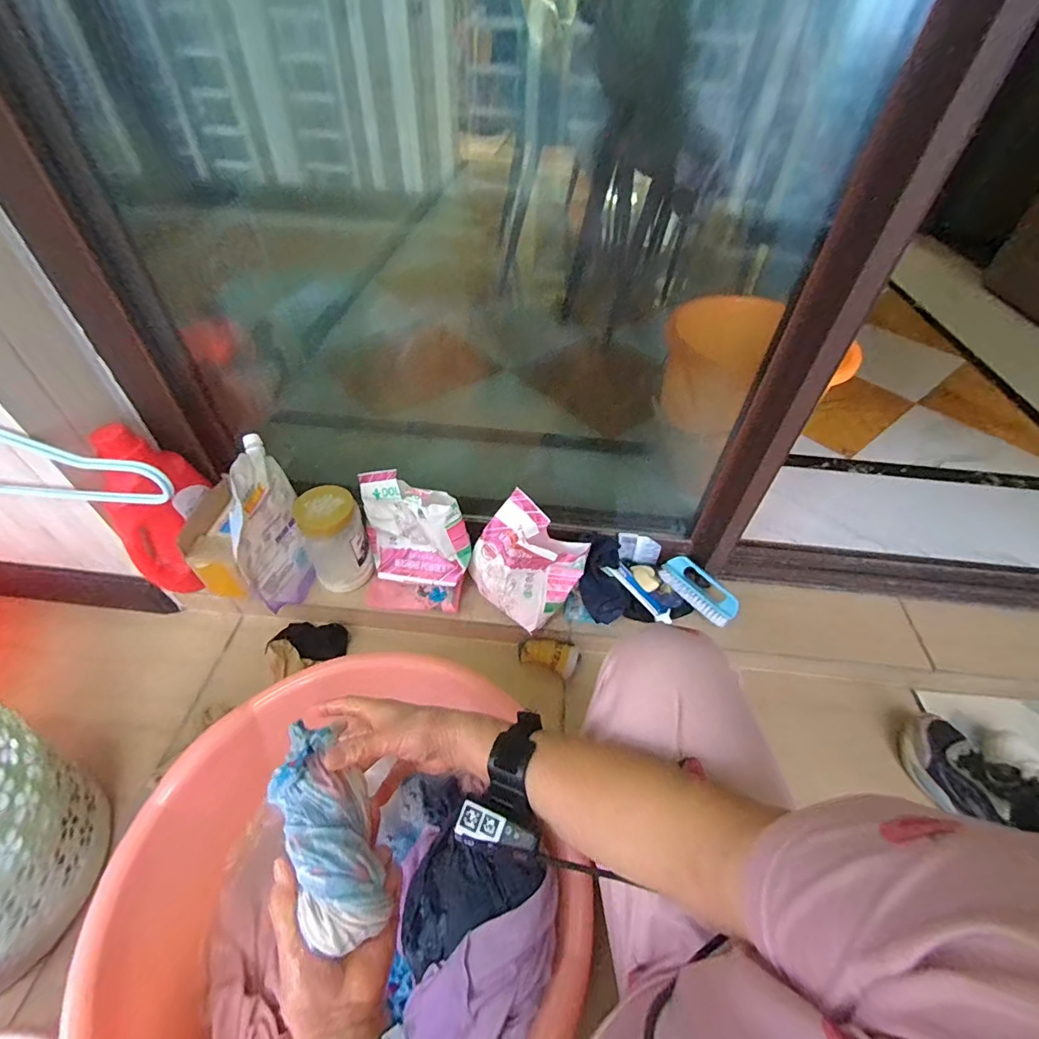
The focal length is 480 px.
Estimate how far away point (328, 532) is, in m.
0.767
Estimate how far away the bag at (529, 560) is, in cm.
79.4
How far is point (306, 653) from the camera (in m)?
0.814
